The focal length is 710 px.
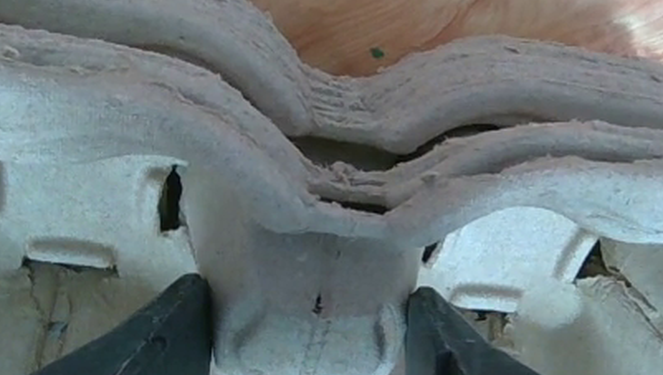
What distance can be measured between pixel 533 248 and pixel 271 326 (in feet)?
0.225

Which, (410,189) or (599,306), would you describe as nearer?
(410,189)

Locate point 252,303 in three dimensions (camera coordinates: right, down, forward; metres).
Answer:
(-0.015, 0.022, 0.134)

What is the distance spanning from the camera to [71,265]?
6.59 inches

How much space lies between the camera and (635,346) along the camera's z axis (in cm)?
16.8

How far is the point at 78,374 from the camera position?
0.302ft

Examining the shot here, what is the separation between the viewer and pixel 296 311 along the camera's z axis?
0.133 metres

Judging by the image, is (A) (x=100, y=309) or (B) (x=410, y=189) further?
(A) (x=100, y=309)

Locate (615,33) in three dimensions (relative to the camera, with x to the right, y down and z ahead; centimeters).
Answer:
(8.4, -4.5, 20.9)

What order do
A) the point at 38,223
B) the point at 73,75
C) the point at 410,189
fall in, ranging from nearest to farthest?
1. the point at 73,75
2. the point at 410,189
3. the point at 38,223

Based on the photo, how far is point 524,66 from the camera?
14.8 cm

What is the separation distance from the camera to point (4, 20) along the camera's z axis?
12.2 centimetres

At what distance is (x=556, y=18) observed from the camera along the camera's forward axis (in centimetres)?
20.5

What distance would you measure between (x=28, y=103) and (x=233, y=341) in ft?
0.192

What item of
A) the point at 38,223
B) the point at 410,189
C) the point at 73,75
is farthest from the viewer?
the point at 38,223

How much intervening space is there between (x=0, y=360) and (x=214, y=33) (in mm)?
93

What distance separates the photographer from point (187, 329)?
12.5 centimetres

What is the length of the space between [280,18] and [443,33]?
0.047 meters

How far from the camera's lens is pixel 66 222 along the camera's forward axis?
0.527 feet

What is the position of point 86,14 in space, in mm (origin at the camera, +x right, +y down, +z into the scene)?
(-42, -30, 123)
